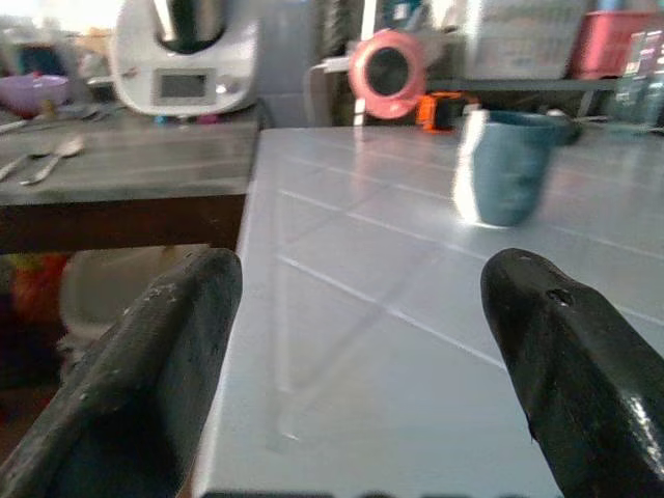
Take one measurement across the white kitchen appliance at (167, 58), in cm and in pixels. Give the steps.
True span ≈ 29.1 cm
Edge pixels: (109, 58), (256, 58)
Span in the image = 256 − 109 = 147 px
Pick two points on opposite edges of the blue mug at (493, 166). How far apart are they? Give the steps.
True span ≈ 7.1 cm
Edge pixels: (459, 162), (546, 174)
Span in the image = √((546 − 459)² + (174 − 162)²) = 88 px
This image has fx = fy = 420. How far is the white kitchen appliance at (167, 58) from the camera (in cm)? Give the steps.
Distance = focal length × true span / span in the image = 420 × 29.1 / 147 = 83.1 cm
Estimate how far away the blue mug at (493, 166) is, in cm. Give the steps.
Distance = focal length × true span / span in the image = 420 × 7.1 / 88 = 33.9 cm
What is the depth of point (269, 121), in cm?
111.9
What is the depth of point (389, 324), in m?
0.25
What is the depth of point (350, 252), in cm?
33.4
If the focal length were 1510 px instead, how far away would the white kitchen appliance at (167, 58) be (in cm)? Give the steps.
Distance = focal length × true span / span in the image = 1510 × 29.1 / 147 = 298.9 cm
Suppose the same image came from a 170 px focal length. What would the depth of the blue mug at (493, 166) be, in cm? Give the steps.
Distance = focal length × true span / span in the image = 170 × 7.1 / 88 = 13.7 cm
